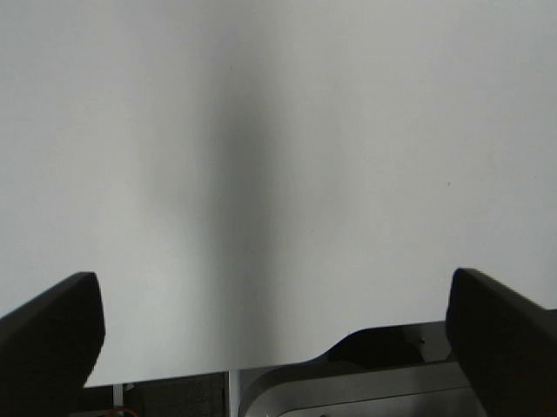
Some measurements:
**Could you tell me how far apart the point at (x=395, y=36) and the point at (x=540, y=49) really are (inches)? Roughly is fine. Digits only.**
5

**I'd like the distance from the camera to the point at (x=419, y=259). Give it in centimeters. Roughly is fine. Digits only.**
38

